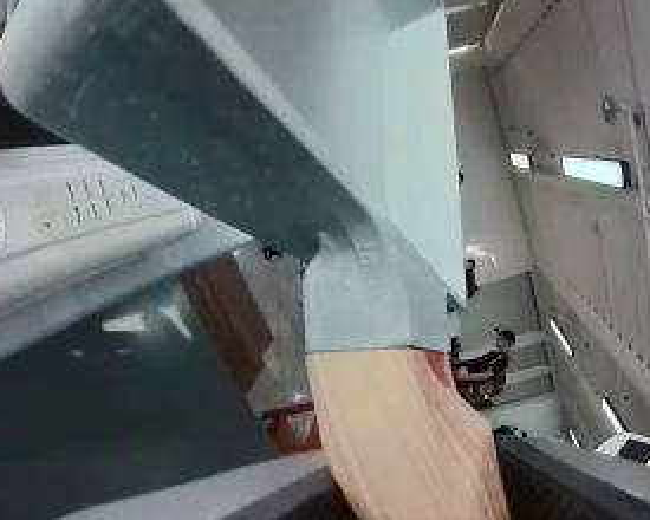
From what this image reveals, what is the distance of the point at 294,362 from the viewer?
257.5 cm

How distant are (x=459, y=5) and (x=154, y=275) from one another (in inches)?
150.37

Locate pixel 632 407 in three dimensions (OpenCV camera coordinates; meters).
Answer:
(3.305, 1.706, 2.795)

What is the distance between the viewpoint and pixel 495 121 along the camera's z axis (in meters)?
4.250

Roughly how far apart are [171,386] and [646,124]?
2.947m

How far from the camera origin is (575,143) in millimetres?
2890

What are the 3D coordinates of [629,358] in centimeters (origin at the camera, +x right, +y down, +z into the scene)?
(299.5, 101.7, 263.4)

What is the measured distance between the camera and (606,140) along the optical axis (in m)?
2.265

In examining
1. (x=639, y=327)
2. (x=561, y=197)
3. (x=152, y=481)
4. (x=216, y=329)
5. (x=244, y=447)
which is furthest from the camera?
(x=561, y=197)

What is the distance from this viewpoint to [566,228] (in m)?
3.765

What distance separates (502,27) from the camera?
3335mm

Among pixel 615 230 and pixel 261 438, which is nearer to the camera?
pixel 261 438

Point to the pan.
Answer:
[254, 27]

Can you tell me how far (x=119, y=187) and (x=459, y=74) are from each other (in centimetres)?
492.5

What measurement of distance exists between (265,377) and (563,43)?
12.056ft

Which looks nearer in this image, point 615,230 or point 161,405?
point 161,405

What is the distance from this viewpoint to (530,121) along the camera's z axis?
156.14 inches

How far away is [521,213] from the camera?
4.401 meters
